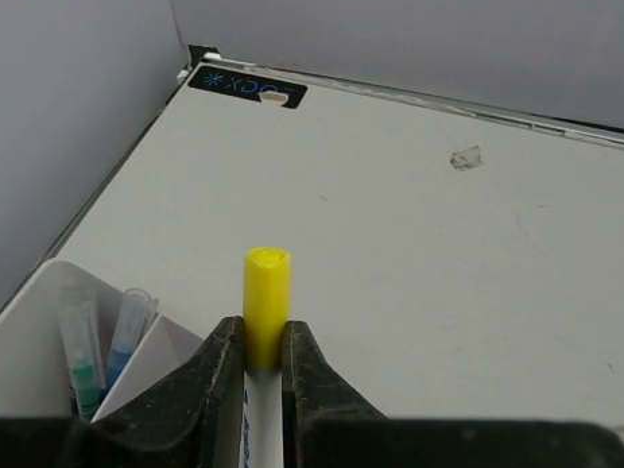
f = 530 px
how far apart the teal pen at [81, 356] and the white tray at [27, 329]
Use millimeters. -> I get 25mm.
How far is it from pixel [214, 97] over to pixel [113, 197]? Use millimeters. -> I get 139mm.
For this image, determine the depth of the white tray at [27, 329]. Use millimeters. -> About 211mm from the camera.
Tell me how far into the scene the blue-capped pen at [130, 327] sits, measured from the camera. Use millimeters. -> It's 222mm away.
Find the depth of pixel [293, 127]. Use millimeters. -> I'd say 468mm.
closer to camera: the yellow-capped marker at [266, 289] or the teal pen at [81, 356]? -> The yellow-capped marker is closer.
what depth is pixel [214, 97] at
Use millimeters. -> Close to 494mm.
